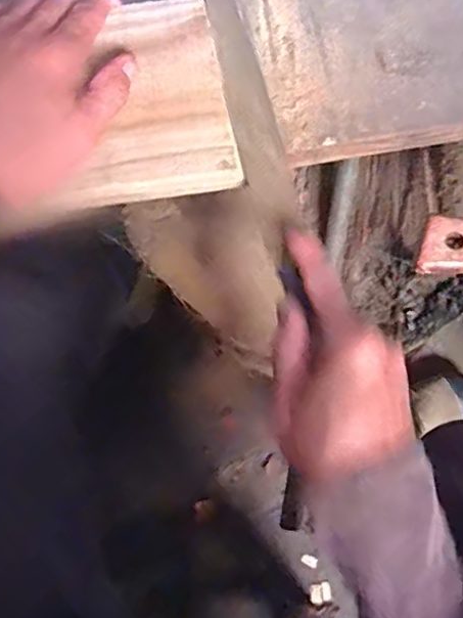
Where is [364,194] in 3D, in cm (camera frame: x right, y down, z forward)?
(13.4, -11.6, 57.5)

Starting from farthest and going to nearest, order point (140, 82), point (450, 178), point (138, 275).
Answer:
point (138, 275), point (450, 178), point (140, 82)

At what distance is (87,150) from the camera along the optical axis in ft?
1.204

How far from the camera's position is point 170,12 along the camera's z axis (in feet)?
1.303

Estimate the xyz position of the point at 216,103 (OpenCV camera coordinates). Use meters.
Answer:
(-0.010, -0.137, 0.382)

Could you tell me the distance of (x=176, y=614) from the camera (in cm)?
79.5

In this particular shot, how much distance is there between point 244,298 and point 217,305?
0.085 ft

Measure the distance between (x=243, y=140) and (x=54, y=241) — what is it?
14.10 inches

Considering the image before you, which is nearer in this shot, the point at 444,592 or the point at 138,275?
the point at 444,592

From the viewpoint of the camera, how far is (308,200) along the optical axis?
0.609 metres

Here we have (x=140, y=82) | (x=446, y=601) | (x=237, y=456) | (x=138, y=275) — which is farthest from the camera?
(x=237, y=456)

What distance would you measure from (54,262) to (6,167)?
0.322 metres

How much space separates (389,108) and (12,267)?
0.452m

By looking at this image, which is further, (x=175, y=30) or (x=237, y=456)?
(x=237, y=456)

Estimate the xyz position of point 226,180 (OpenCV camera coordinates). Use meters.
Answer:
(-0.003, -0.086, 0.386)

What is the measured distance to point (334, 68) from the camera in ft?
1.376

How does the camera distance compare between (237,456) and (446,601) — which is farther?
(237,456)

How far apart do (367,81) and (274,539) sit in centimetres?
61.7

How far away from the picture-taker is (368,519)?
28.5cm

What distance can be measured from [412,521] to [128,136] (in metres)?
0.282

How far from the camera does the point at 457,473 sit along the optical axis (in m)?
0.627

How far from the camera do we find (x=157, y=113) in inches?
15.17

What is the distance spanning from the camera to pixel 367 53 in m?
0.421
